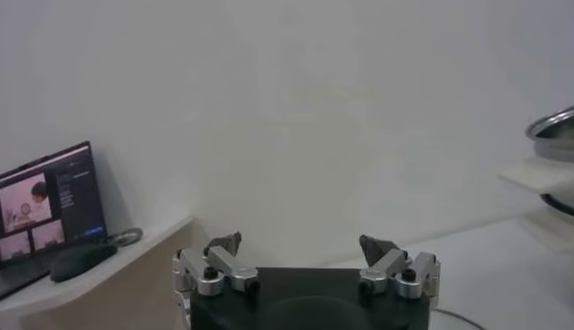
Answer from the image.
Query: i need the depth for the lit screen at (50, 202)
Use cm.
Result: Approx. 77.6 centimetres.
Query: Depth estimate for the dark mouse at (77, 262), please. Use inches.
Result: Approx. 19.0 inches.
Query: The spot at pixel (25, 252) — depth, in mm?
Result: Approx. 787 millimetres.
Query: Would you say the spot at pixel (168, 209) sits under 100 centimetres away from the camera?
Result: Yes.
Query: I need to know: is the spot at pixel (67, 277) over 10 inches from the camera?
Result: Yes.
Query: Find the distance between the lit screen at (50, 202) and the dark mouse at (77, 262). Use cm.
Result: Approx. 40.6 centimetres.
